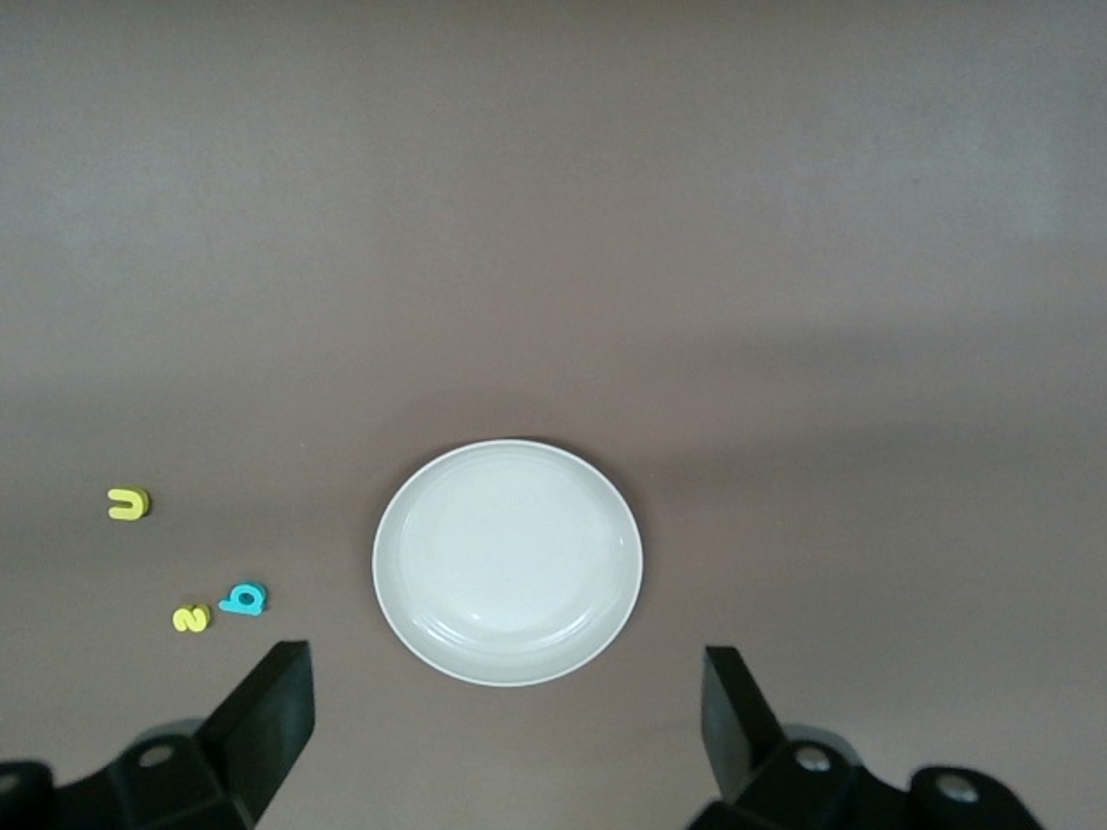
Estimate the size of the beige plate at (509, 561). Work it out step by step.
Physical span ~ 20.1 cm
Edge pixels: (372, 563), (644, 563)
Apparent span = 644 - 372 = 272 px
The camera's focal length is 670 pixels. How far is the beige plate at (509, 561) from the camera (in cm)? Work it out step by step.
Depth = focal length * physical span / apparent span = 670 * 20.1 / 272 = 49.5 cm
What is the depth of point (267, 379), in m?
0.476
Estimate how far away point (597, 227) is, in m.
0.461
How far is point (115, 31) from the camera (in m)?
0.420
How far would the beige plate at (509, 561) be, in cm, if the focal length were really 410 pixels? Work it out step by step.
Depth = focal length * physical span / apparent span = 410 * 20.1 / 272 = 30.3 cm
